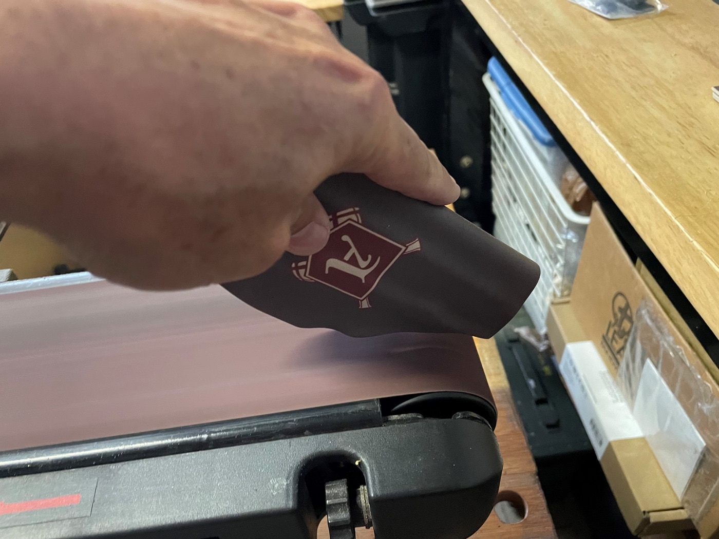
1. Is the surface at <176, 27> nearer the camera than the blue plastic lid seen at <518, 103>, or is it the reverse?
The surface at <176, 27>
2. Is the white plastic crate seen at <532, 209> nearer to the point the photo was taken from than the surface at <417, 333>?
Nope
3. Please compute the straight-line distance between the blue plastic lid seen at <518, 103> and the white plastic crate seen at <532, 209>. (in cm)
14.1cm
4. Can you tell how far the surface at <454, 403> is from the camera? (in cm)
46.0cm
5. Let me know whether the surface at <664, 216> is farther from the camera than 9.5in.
Yep
